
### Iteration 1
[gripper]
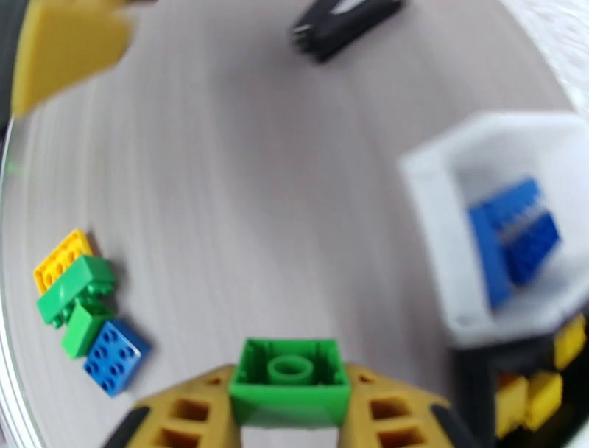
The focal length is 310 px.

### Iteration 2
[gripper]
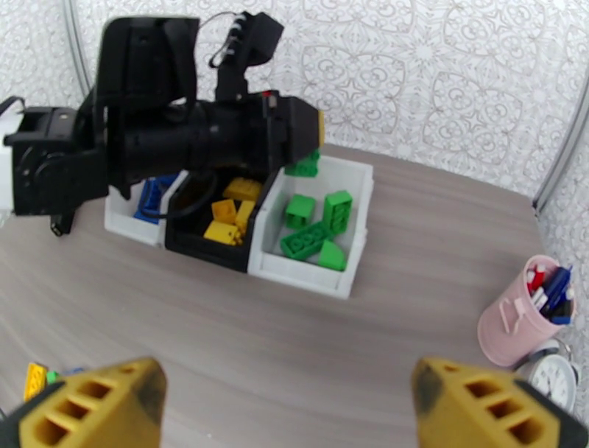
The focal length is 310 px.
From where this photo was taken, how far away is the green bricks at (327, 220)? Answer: 0.399 metres.
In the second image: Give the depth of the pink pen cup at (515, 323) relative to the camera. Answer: 0.245 metres.
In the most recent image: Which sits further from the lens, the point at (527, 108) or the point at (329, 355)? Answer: The point at (527, 108).
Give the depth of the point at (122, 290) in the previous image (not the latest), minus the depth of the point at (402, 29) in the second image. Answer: -0.216 metres.
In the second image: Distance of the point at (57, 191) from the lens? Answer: 0.149 metres.
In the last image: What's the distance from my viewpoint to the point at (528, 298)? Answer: 0.228 metres.
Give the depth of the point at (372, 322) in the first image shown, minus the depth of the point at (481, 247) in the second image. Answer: -0.226 metres.
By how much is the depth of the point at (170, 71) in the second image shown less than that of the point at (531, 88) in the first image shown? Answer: 0.078 metres.
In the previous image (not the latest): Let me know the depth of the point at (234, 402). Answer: 0.070 metres.
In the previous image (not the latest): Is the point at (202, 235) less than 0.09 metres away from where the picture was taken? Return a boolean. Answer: False
